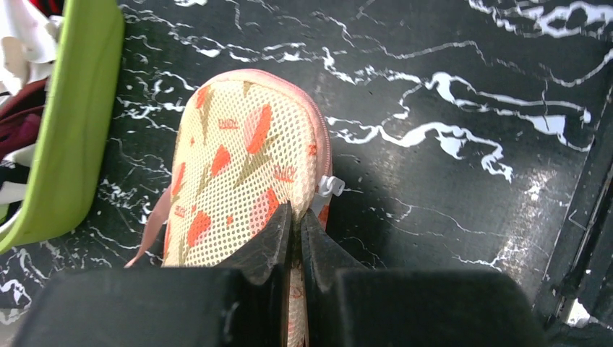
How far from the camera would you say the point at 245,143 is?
6.93 inches

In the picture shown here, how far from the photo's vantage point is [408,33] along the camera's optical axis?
257 millimetres

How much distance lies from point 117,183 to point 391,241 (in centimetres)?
30.9

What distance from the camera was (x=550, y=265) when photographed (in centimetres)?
19.7

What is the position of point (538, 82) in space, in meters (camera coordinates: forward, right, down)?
(0.215, 0.166, -0.065)

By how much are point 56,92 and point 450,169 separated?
36.3cm

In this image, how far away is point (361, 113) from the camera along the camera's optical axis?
0.856ft

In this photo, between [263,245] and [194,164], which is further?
[194,164]

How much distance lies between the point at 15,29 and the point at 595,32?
1.736 feet

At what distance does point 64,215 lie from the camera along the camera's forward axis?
328 mm

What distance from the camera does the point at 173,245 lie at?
0.654ft

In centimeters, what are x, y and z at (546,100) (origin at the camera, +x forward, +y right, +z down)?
(21.1, 16.9, -5.2)

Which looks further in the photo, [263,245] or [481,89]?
[481,89]

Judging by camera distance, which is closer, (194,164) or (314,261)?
(314,261)

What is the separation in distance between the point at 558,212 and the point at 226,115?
22.0cm

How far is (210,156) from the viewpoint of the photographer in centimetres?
19.8

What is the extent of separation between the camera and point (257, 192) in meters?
0.167

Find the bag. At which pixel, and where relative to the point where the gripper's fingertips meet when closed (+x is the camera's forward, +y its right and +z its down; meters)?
(238,159), offset (0.030, -0.034, -0.029)
